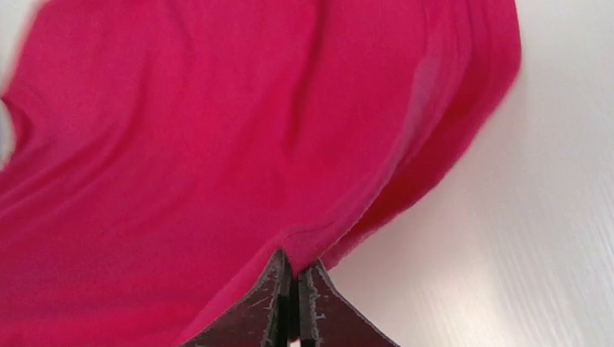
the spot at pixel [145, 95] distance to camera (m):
0.474
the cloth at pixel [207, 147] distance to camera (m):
0.425
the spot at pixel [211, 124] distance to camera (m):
0.429
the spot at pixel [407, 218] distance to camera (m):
0.343
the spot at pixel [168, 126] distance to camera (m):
0.454
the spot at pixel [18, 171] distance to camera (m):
0.481
